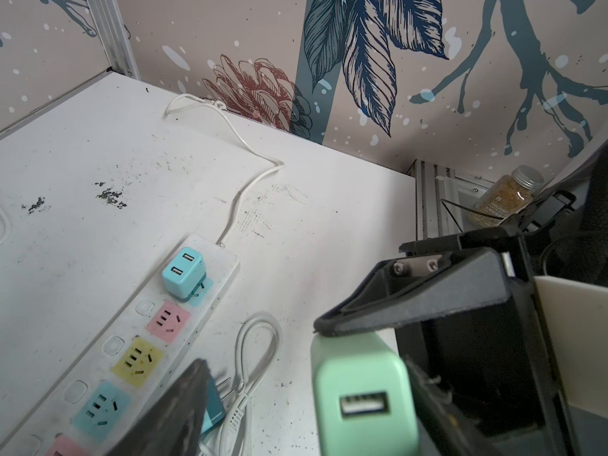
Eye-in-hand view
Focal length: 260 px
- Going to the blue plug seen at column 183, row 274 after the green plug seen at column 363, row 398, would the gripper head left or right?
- Left.
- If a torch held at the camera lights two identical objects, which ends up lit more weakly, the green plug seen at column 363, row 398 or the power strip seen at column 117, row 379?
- The power strip.
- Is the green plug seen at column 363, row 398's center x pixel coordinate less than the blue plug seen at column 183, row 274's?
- No.
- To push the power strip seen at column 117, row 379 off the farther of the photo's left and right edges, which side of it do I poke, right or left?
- Left.
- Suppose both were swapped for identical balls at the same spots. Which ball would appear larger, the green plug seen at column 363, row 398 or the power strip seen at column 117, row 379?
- The green plug.
